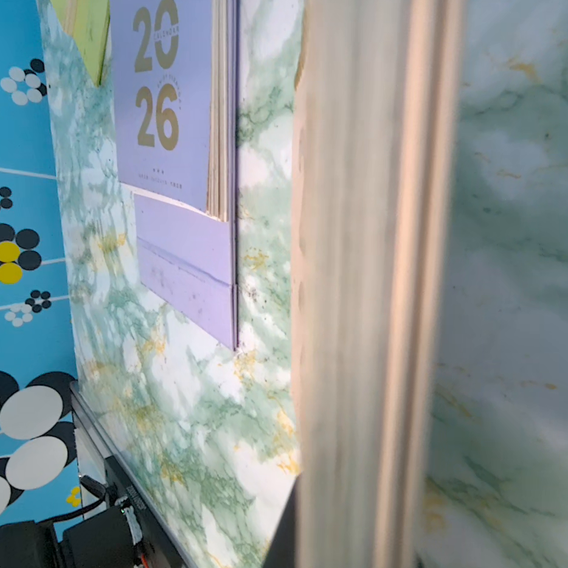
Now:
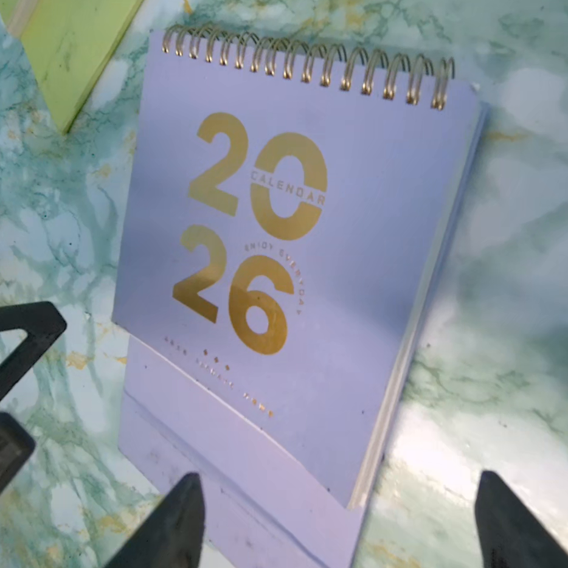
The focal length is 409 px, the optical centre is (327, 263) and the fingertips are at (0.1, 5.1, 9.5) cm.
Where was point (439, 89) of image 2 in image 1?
out of view
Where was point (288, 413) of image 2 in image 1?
[185, 178]
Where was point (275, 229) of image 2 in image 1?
[165, 63]
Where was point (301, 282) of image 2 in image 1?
[178, 87]
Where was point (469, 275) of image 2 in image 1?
[250, 40]
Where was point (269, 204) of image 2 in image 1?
[162, 49]
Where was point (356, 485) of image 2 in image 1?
[211, 196]
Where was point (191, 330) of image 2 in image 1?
[147, 160]
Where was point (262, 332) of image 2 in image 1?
[170, 135]
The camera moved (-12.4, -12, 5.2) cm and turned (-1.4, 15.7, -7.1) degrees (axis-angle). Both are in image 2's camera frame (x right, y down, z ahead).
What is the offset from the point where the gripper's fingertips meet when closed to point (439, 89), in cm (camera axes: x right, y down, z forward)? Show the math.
In image 1: out of view, so can't triangulate
Depth ≈ 12.5 cm
Right of the camera ≈ 3.4 cm
Down from the camera ≈ -5.0 cm
From the fingertips = (right, down, depth) - fingertips = (3.4, -5.0, 12.5) - (0.1, 5.1, 9.5) = (3.3, -10.1, 3.0) cm
Between the fingers? no
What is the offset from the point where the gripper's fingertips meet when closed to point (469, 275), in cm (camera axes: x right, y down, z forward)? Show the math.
In image 1: (250, 40)
Lens distortion: small
Without the rotation = (250, 40) rotated by (1.4, -15.7, 7.1) degrees = (156, -9)
Parallax in x = 156 - 469 = -313 px
Pixels from centre = 156 - 327 = -171 px
Depth = (focal length · move right - pixels from centre · move ahead) / parallax = (409 · (-12.4) - (-171) · 5.2) / (-313) = (-5071.6 - (-889.2)) / (-313) = -4182.4 / (-313) = 13.4 cm
Right of the camera = (x - centre x) · depth / focal length = (469 - 327) · 13.4 / 409 = 4.7 cm
Down from the camera = (y - centre y) · depth / focal length = (275 - 263) · 13.4 / 409 = 0.4 cm
From the fingertips = (right, down, depth) - fingertips = (4.7, 0.4, 13.4) - (0.1, 5.1, 9.5) = (4.6, -4.7, 3.9) cm
Between the fingers? no
